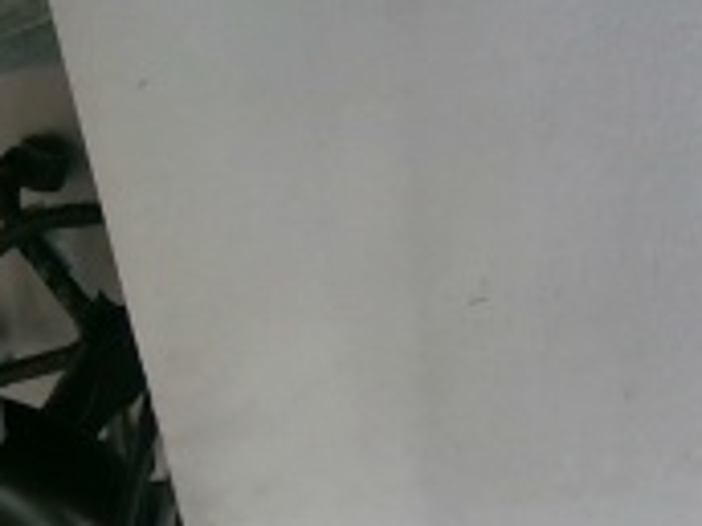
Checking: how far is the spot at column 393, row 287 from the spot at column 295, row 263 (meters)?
around 0.028 m
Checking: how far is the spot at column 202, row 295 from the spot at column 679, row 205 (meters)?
around 0.133 m
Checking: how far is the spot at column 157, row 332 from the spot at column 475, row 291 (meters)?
around 0.092 m
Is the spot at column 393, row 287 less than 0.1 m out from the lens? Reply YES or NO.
NO
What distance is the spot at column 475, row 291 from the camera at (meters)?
around 0.250 m
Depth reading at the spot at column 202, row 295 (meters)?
around 0.253 m
